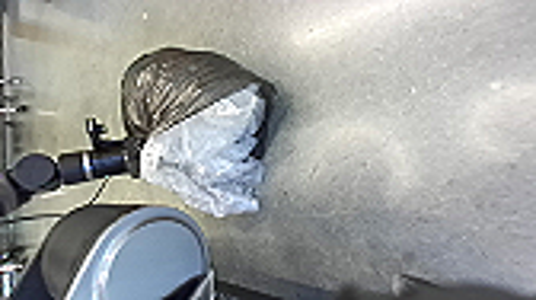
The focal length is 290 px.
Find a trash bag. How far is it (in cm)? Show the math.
Pixel: (186, 84)
Opposite edges: (183, 198), (202, 53)
Apparent size = √((202 - 183)² + (198 - 53)²) = 146 px
True size ≈ 24.2 cm
Distance = focal length × true size / apparent size = 290 × 24.2 / 146 = 48.1 cm
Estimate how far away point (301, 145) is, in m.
0.52
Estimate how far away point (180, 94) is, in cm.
45.4
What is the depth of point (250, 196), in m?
0.53
